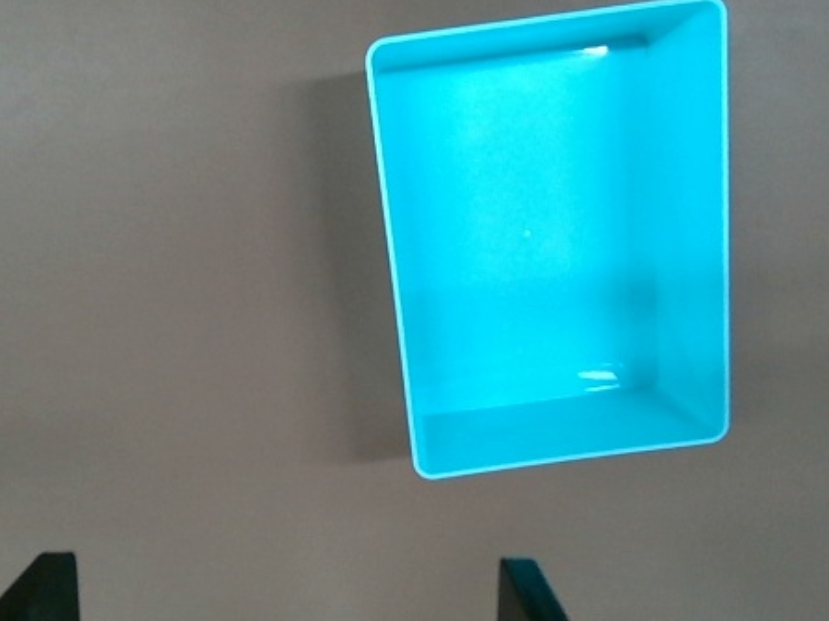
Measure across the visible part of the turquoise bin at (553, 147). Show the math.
True size: about 25.5 cm
Edge pixels: (390, 257), (728, 218)
Apparent size = sqrt((728 - 390)^2 + (257 - 218)^2) = 340 px
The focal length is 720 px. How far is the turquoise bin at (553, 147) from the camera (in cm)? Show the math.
Depth = focal length * true size / apparent size = 720 * 25.5 / 340 = 54.0 cm
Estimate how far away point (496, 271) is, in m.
0.611
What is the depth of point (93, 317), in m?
0.621
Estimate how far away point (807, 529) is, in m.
0.670
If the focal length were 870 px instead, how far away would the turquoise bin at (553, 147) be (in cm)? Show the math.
Depth = focal length * true size / apparent size = 870 * 25.5 / 340 = 65.2 cm
